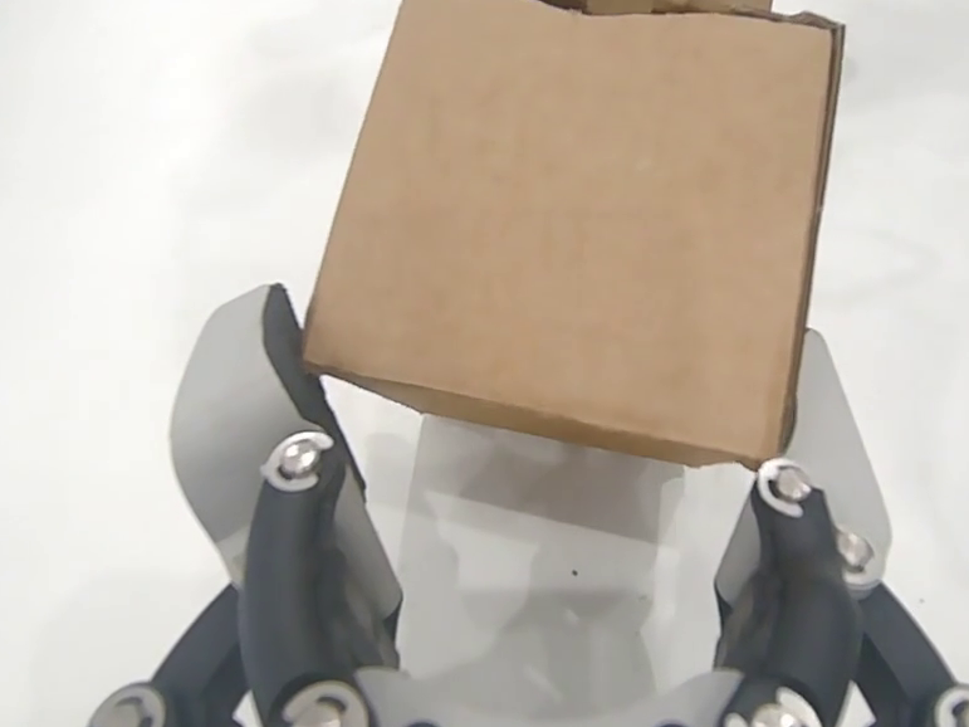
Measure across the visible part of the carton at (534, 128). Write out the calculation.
True size ≈ 8.4 cm
Edges: (370, 99), (824, 181)
Size in pixels = √((824 − 370)² + (181 − 99)²) = 461 px
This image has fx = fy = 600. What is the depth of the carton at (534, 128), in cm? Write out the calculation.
Depth = focal length × true size / size in pixels = 600 × 8.4 / 461 = 10.9 cm
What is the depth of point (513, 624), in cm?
14.6
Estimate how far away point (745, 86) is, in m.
0.107
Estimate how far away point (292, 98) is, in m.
0.256
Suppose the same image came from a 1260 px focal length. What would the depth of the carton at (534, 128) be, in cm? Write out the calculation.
Depth = focal length × true size / size in pixels = 1260 × 8.4 / 461 = 23.0 cm
